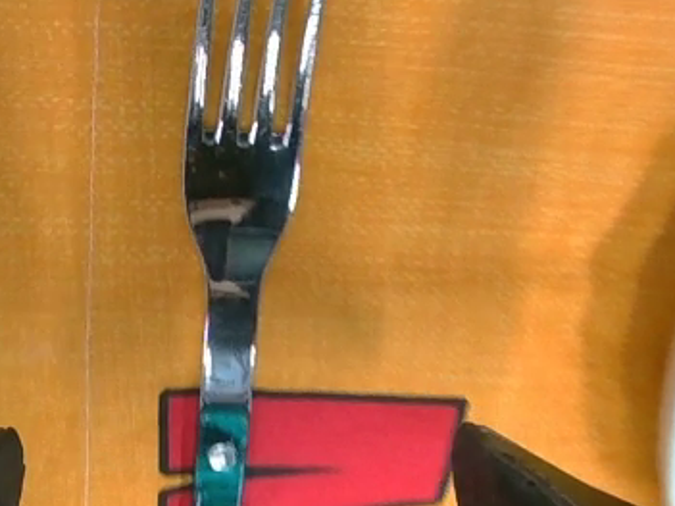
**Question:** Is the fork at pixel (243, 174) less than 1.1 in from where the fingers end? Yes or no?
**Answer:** no

